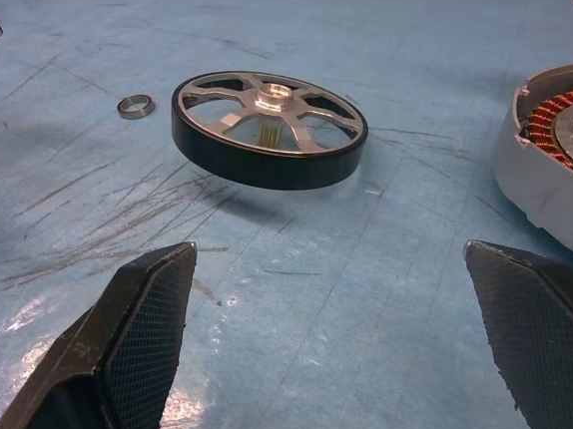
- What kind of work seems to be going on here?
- Probably assembling or disassembling a motor
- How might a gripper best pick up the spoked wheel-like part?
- Grip its outer rim gently
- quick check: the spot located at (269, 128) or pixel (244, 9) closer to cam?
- the spot located at (269, 128)
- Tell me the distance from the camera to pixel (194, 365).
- ~122 millimeters
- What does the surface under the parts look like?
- It is a blue, shiny surface with dark scuffs and scratches.
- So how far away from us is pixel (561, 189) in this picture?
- ~134 millimeters
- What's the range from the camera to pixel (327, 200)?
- ~168 millimeters
